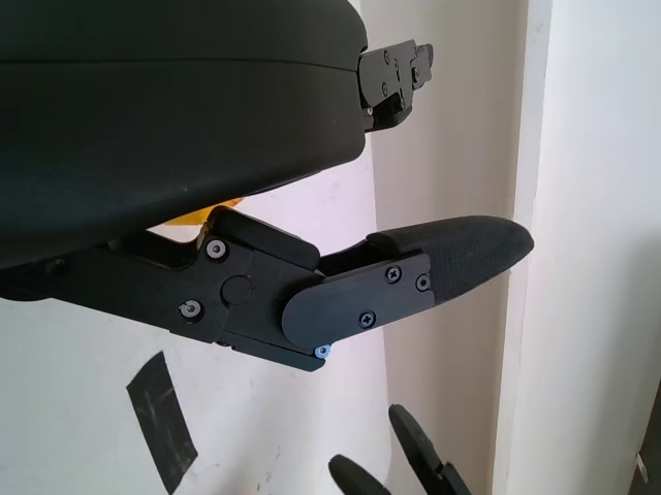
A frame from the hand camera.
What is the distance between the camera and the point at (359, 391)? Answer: 0.520 m
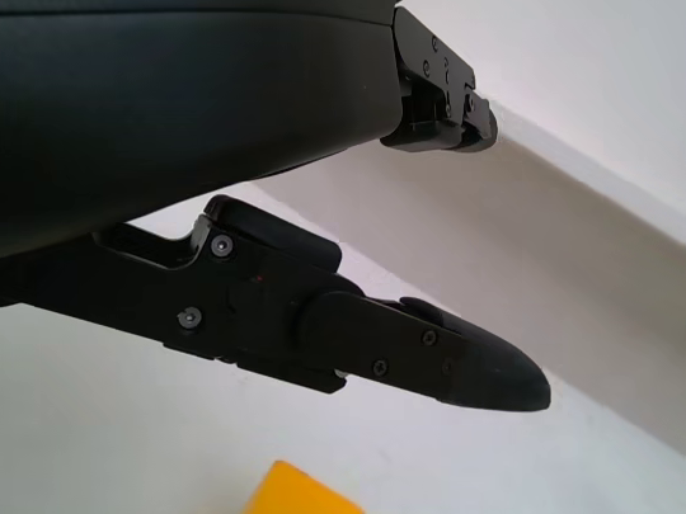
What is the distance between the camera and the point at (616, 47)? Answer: 0.463 m
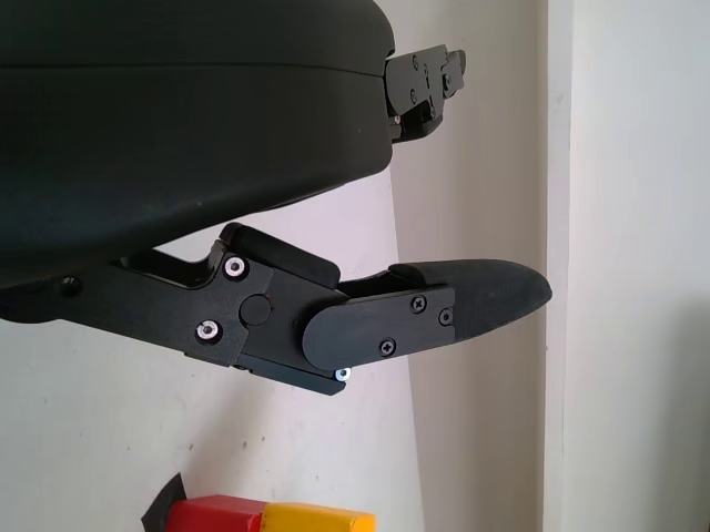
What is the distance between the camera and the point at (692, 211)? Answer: 0.478 m
